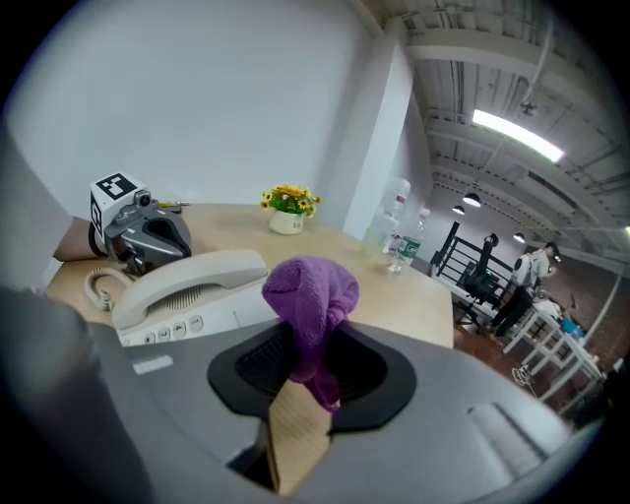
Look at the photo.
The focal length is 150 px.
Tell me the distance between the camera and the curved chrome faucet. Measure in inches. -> I can't spot any curved chrome faucet.
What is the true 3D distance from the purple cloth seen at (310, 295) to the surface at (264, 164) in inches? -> Just about 35.4 in.
